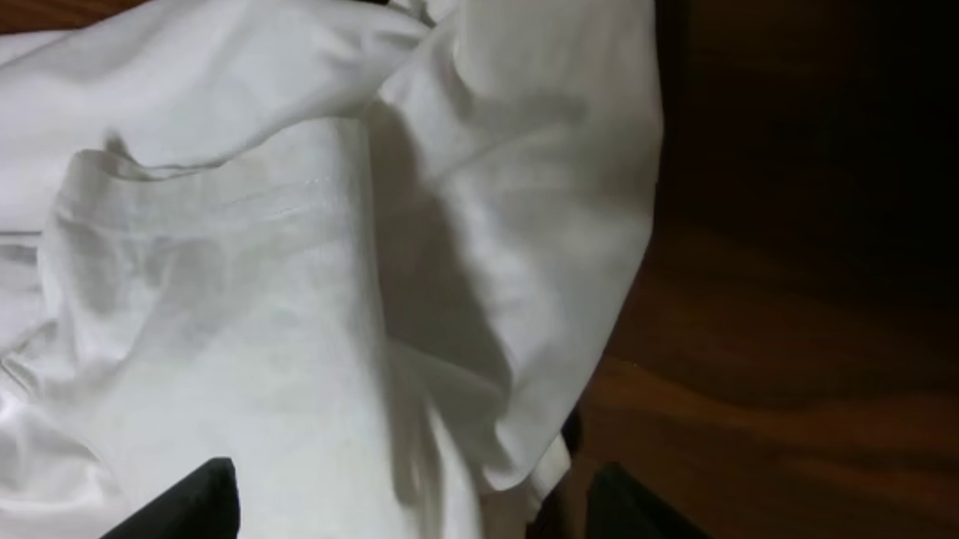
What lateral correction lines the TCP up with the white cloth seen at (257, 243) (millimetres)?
In the left-right direction, the white cloth seen at (257, 243) is displaced from the claw by 41 millimetres left.
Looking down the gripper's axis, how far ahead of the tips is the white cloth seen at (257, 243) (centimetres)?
Projected onto the approach axis, the distance from the fingertips to the white cloth seen at (257, 243) comes to 7 centimetres.
